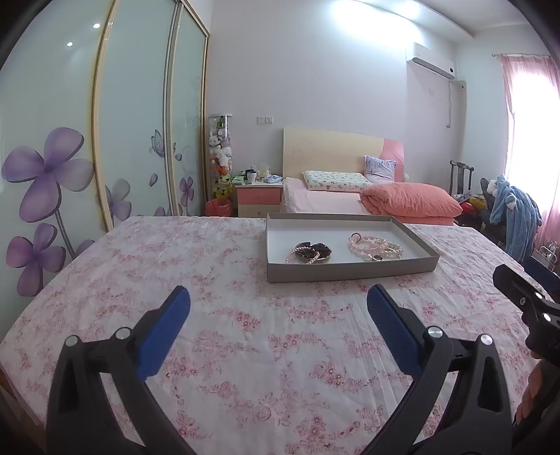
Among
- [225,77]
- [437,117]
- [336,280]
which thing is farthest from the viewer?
[437,117]

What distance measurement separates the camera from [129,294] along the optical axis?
0.260 meters

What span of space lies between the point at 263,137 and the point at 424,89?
2.269 meters

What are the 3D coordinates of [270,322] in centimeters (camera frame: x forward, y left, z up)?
(24.5, 1.1, -11.5)

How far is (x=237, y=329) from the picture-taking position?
0.761 feet

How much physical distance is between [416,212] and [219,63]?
2.390m

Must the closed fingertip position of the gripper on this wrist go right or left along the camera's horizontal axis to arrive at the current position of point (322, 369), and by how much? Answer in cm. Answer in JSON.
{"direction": "right", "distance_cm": 4.5}

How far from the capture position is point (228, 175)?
84.94 inches

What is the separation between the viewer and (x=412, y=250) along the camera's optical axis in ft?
1.324

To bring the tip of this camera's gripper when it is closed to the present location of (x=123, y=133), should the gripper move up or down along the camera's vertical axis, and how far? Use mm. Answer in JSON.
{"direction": "up", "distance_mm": 545}

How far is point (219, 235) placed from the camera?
45.6 centimetres

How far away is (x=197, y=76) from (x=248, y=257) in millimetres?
2191

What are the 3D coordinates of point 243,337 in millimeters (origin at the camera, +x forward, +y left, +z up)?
(222, 40, -124)

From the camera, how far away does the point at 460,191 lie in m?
1.966

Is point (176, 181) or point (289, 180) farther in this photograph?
point (289, 180)

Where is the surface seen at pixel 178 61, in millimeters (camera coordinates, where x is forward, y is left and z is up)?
(1199, 816, 1354)

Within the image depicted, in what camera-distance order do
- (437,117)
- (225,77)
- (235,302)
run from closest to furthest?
1. (235,302)
2. (225,77)
3. (437,117)

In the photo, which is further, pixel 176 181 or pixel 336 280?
pixel 176 181

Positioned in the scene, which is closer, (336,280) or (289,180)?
(336,280)

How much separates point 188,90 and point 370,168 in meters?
2.021

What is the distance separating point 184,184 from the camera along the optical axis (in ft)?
5.719

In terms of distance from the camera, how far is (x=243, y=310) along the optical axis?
26.1cm

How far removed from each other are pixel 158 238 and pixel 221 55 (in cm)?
237.0

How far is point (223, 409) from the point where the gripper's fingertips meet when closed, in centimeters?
13.7

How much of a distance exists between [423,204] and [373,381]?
1.368 metres

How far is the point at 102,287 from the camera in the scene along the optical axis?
259 millimetres

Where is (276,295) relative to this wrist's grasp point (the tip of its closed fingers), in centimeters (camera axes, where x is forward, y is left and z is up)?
(16.1, 0.3, -6.0)
